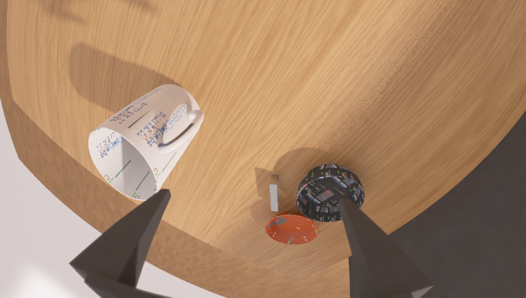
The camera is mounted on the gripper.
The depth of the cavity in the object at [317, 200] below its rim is 1.1 in.
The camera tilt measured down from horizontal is 54°.
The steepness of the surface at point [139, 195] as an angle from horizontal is 89°.
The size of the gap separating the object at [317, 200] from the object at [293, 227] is 0.4 in.
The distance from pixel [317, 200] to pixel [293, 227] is 3.5 in.
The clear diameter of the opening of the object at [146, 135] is 3.8 in.
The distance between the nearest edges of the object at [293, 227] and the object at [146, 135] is 7.2 in.
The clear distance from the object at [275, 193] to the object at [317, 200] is 1.2 in.
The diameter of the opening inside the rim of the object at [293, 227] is 3.7 in.
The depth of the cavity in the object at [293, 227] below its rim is 0.8 in.
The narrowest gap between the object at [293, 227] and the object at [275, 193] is 0.3 in.
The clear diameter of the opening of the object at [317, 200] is 3.9 in.
